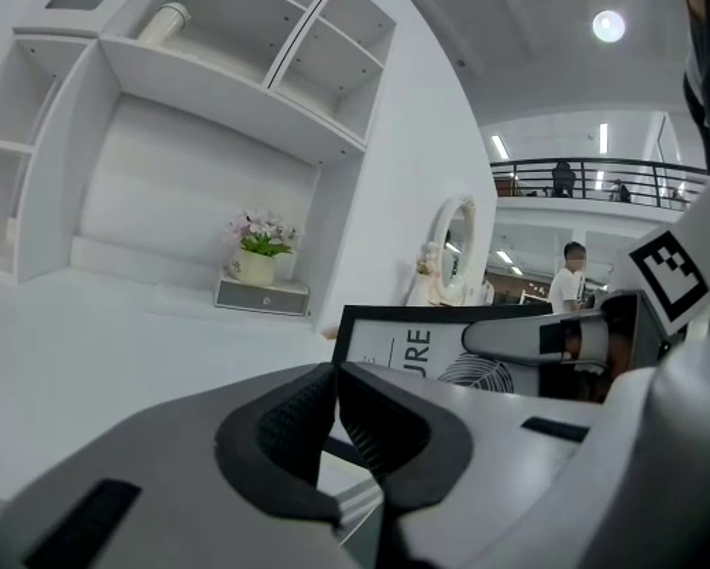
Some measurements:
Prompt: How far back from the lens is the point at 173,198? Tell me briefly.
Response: Approximately 41.5 cm.

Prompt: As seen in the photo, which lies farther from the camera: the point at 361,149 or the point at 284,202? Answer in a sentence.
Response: The point at 284,202, it's more distant.

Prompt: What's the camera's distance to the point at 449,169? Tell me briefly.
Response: 115.9 cm, roughly.

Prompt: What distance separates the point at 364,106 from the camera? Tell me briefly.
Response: Looks like 48.9 cm.

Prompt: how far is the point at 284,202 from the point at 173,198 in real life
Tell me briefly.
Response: Looks like 33.9 cm.

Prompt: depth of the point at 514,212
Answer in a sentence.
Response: It's about 304.4 cm away.

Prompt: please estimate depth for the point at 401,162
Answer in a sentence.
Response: That's 88.4 cm.

